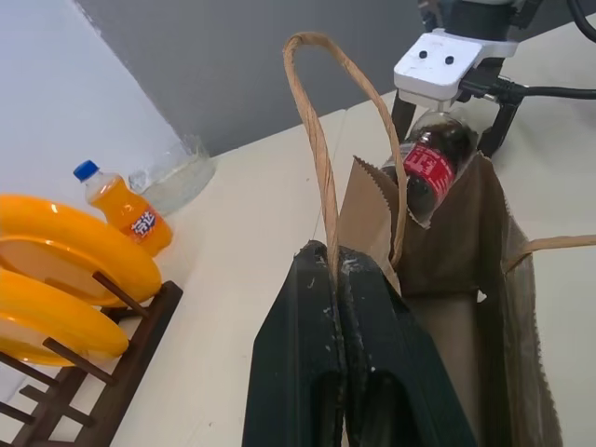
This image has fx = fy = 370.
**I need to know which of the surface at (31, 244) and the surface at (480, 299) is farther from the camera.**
The surface at (31, 244).

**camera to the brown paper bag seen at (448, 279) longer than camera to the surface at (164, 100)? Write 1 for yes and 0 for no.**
0

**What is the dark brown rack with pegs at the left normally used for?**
Holding plates or dishes upright.

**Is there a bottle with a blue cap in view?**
Yes, a bottle with a blue cap is in view.

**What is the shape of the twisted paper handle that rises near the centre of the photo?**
The handle forms a narrow, arched loop.

